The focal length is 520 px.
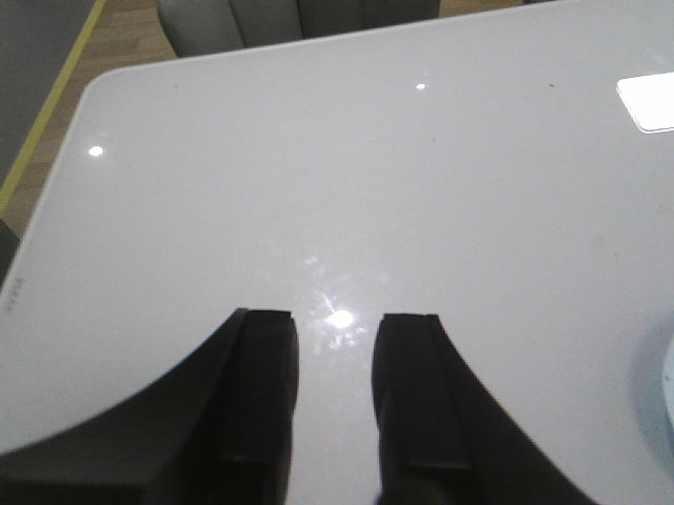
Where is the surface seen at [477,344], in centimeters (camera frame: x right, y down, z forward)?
(11.8, 9.7, 43.6)

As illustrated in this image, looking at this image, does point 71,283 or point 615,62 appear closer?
point 71,283

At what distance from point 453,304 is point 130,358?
0.30 m

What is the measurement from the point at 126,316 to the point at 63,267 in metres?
0.11

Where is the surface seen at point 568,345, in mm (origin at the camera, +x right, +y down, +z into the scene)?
(189, 96, 427)

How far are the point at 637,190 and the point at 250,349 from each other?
518mm

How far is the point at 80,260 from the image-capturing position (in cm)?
55.4

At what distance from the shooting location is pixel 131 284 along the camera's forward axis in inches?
20.66

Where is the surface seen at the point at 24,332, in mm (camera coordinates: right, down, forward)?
(-304, 101, 506)

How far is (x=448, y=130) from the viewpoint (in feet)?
1.97

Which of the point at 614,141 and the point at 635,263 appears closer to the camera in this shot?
the point at 635,263

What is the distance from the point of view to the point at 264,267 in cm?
51.5

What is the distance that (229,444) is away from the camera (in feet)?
0.25

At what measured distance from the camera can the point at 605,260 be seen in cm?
47.0

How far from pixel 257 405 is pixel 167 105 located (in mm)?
683

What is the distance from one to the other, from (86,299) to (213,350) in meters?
0.48

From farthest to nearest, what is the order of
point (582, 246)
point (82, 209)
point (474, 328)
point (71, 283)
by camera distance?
point (82, 209) → point (71, 283) → point (582, 246) → point (474, 328)

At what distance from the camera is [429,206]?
21.04 inches

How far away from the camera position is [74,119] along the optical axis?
71.0 centimetres

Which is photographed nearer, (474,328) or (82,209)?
(474,328)

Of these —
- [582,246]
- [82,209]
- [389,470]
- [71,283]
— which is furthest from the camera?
[82,209]

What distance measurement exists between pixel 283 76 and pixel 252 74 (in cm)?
4.8

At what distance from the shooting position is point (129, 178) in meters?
0.62
